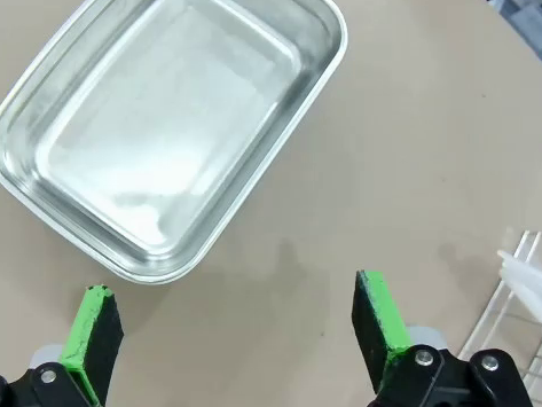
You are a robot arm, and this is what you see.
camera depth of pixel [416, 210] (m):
0.277
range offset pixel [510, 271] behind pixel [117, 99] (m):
0.043
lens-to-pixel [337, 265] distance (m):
0.258
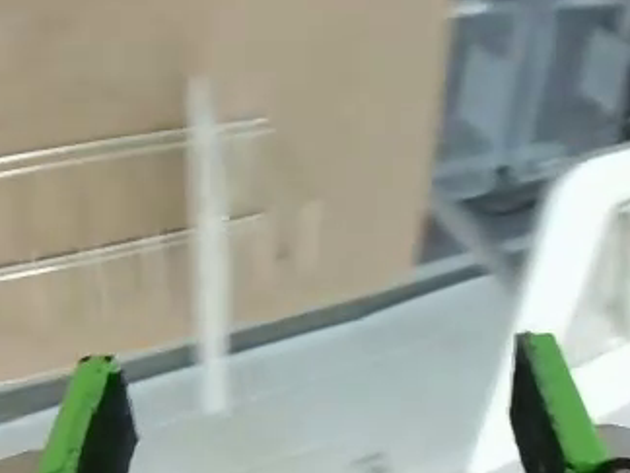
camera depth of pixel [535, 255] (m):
0.792
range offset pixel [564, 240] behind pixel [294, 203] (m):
0.230
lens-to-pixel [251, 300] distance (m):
0.611
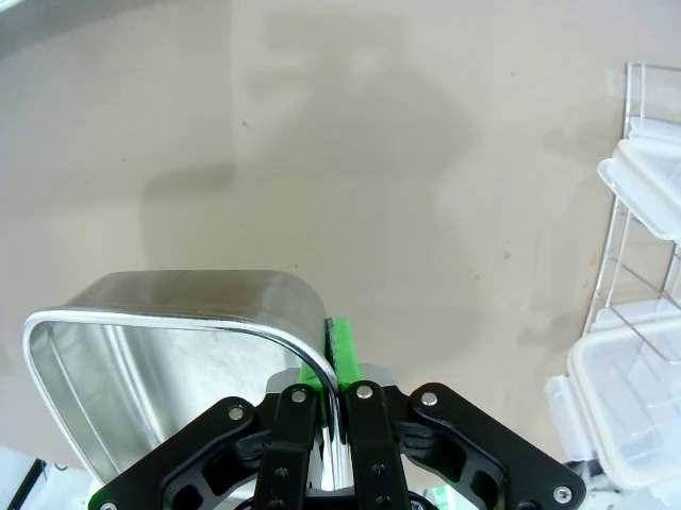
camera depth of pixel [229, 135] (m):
0.208
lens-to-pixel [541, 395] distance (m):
0.295
